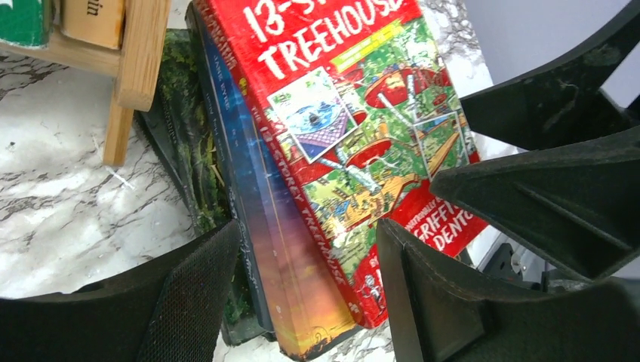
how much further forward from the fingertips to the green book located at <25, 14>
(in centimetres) 2.5
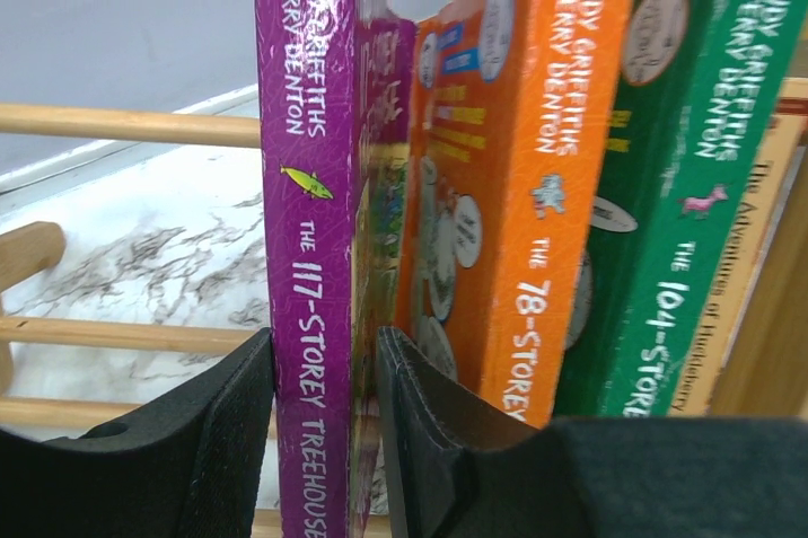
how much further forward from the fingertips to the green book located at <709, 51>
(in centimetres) 2.6
